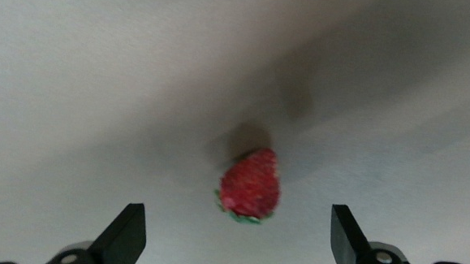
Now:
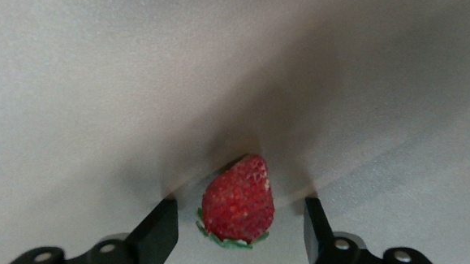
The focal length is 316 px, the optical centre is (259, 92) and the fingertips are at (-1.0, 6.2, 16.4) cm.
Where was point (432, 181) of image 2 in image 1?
[405, 179]
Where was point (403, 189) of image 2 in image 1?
[382, 184]
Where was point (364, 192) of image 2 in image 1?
[351, 184]
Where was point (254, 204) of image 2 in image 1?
[267, 189]
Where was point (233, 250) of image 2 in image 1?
[246, 224]
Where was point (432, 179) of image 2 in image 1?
[406, 178]
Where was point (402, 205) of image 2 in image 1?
[380, 197]
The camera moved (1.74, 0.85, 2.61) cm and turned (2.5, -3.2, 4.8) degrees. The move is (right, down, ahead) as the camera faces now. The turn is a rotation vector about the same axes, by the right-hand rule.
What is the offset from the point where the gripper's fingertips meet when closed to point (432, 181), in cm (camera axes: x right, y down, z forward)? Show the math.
In image 1: (405, 179)
Lens distortion: small
With the camera's turn undone = (405, 179) rotated by (-2.5, 3.2, -4.8) degrees = (437, 183)
Parallax in x = 437 - 432 = 5 px, too small to triangulate
Depth ~ 14.5 cm
Right of the camera = (x - centre x) * depth / focal length = (432 - 259) * 14.5 / 316 = 7.9 cm
Down from the camera = (y - centre y) * depth / focal length = (181 - 92) * 14.5 / 316 = 4.1 cm
Offset = (right, down, depth) - fingertips = (7.9, 4.1, 14.5) - (-1.0, 6.2, 16.4) = (8.9, -2.1, -1.9) cm
Between the fingers? no
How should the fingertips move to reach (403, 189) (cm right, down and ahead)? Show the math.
In image 1: (382, 184)
Lens distortion: small
With the camera's turn undone = (382, 184) rotated by (-2.5, 3.2, -4.8) degrees = (413, 190)
Parallax in x = 413 - 403 = 10 px
Pixels from centre = 413 - 259 = 154 px
Depth = (focal length * move right - pixels from centre * move ahead) / parallax = (316 * 1.74 - 154 * 2.61) / 10 = (549.84 - 401.94) / 10 = 147.9 / 10 = 14.8 cm
Right of the camera = (x - centre x) * depth / focal length = (403 - 259) * 14.8 / 316 = 6.7 cm
Down from the camera = (y - centre y) * depth / focal length = (189 - 92) * 14.8 / 316 = 4.5 cm
Offset = (right, down, depth) - fingertips = (6.7, 4.5, 14.8) - (-1.0, 6.2, 16.4) = (7.7, -1.7, -1.6) cm
Between the fingers? no
